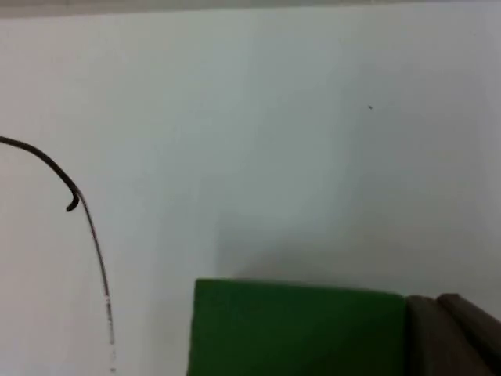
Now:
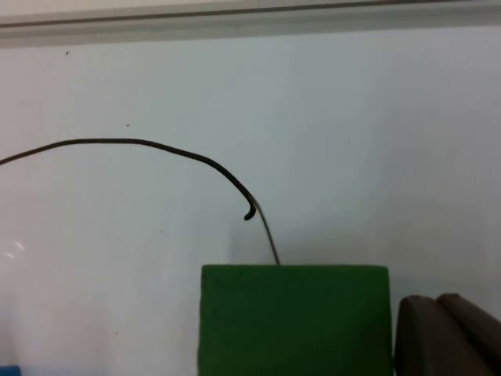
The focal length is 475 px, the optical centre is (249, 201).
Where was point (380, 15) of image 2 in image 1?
out of view
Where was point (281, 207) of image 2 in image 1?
[106, 197]
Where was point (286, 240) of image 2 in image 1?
[110, 232]
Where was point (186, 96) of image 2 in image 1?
[13, 79]
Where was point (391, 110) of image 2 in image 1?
[218, 97]
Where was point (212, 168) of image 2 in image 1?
[36, 156]
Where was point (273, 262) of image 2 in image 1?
[95, 255]
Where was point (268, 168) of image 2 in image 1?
[94, 156]
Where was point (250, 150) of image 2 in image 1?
[77, 138]
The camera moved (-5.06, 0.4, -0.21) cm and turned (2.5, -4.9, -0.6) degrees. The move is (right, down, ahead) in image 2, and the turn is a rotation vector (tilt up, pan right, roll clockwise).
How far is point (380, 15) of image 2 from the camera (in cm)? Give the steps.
Match in image 1: out of view, so can't triangulate
Depth: about 19.5 cm
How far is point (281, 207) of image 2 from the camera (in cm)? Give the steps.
Match in image 1: (106, 197)
Lens distortion: small
Corrected for the turn = (106, 197) rotated by (-2.5, 4.9, 0.6) degrees = (149, 216)
Disparity in x = 149 - 281 = -132 px
Pixels from centre = 149 - 249 = -100 px
Depth = (focal length * move right - pixels from centre * move ahead) / disparity = (475 * (-5.06) - (-100) * (-0.21)) / (-132) = (-2403.5 - 21) / (-132) = -2424.5 / (-132) = 18.4 cm
